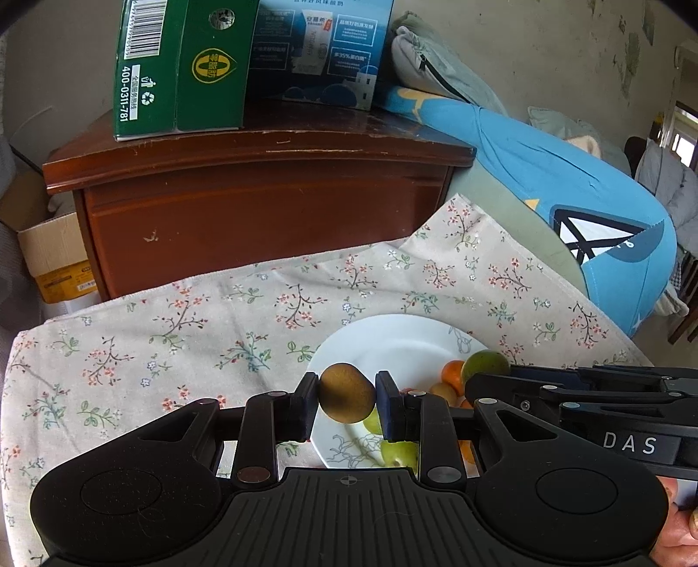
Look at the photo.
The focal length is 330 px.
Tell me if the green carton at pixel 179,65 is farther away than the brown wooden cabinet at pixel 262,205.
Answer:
No
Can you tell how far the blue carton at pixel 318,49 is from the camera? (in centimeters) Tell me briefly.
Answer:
40.7 centimeters from the camera.
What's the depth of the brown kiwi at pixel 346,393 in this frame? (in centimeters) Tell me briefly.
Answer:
14.6 centimeters or so.
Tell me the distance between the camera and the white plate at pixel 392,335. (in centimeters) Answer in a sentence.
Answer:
I'd say 32.2 centimeters.
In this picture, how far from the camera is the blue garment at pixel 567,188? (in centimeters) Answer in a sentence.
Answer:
The depth is 29.4 centimeters.
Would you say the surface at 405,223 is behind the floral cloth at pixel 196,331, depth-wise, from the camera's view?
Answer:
Yes
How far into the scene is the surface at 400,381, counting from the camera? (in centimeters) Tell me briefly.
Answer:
28.6 centimeters from the camera.
